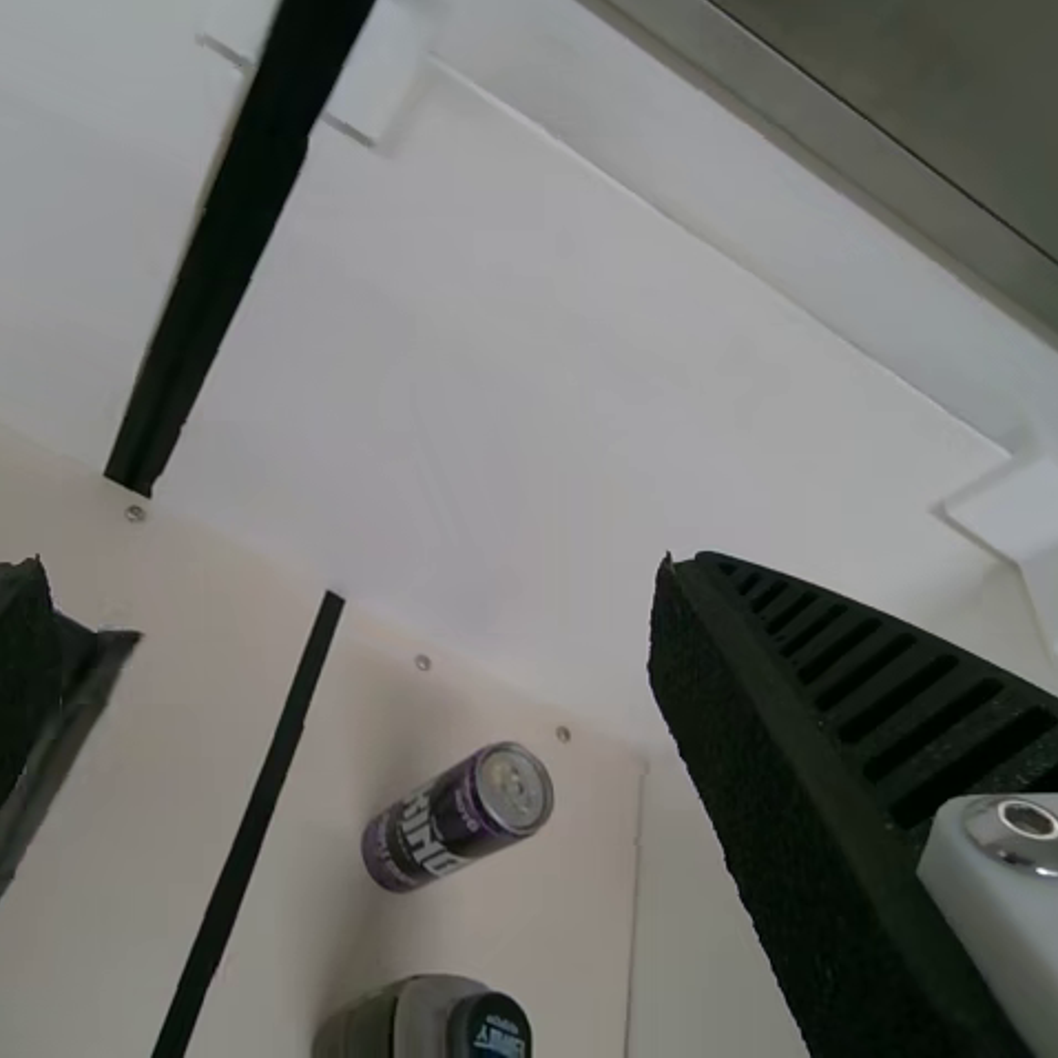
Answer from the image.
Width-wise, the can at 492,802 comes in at 5.3 cm.
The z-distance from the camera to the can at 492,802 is 49.9 cm.
